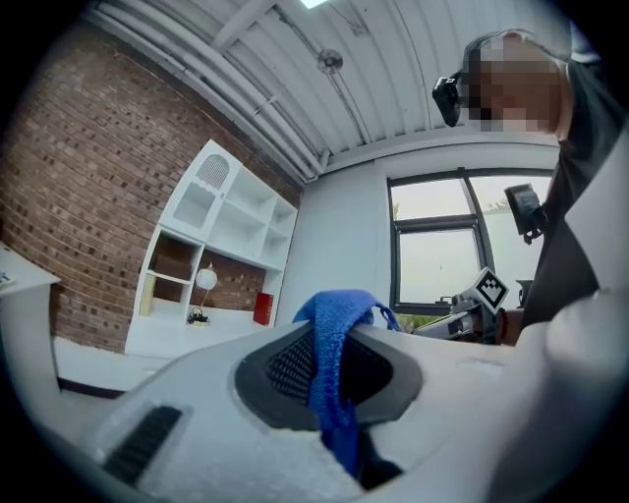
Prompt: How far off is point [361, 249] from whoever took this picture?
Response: approx. 136 cm

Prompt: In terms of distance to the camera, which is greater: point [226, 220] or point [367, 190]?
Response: point [367, 190]

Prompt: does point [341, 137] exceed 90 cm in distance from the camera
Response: yes

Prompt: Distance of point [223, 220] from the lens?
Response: approx. 109 cm

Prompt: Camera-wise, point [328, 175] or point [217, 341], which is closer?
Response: point [217, 341]

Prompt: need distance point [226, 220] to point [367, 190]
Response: approx. 143 cm

